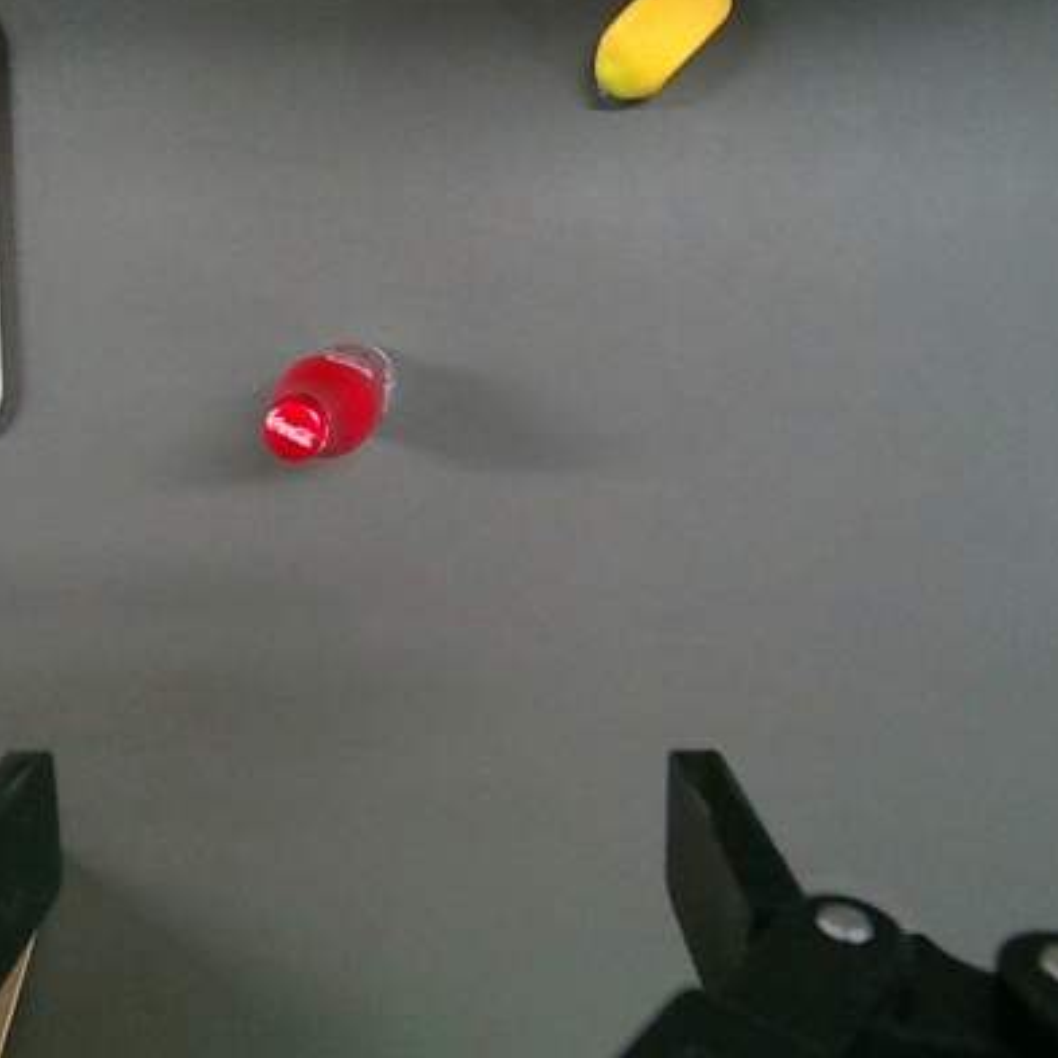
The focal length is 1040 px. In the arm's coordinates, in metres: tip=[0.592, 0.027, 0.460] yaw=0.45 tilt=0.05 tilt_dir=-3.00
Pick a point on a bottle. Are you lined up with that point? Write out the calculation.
Bottle: at (329, 399)
Going straight down, the gripper lands at: (443, 412)
Gap right in the image ≈ -0.046 m
Gap up in the image ≈ 0.024 m
Image right, in the arm's axes = (cos(yaw), sin(yaw)) = (cos(0.45), sin(0.45)) = (0.900, 0.435)
Image up, in the arm's axes = (-sin(yaw), cos(yaw)) = (-0.435, 0.900)
Move = gap right · image right + gap up · image up = -0.046 · (0.900, 0.435) + 0.024 · (-0.435, 0.900) = (-0.052, 0.002) m
New position = tip + move = (0.592, 0.027) + (-0.052, 0.002) = (0.540, 0.029) m
Distance to move = √((-0.052)² + 0.002²) = 0.052 m
Lined up (within 0.02 m)? 0.052 ≥ 0.02, so no
